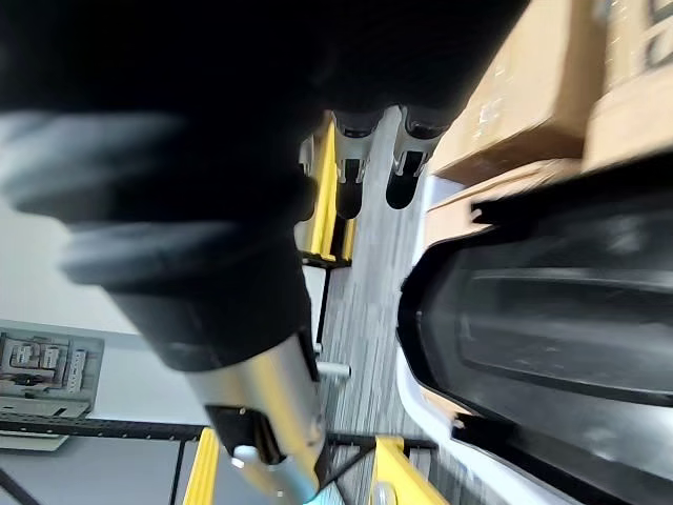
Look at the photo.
Question: Figure out whether point (253, 342) or point (263, 455) is nearer the camera.
Answer: point (253, 342)

Question: Is point (169, 336) more in the foreground than point (539, 415)? Yes or no?
Answer: yes

Question: Please tell me the depth of point (607, 257) as seen from the camera. I need it in millimeters. Leave out the unit.
Answer: 136

Question: Give me the range from the camera to point (296, 176). I need it in millimeters. Leave out the unit.
Answer: 68

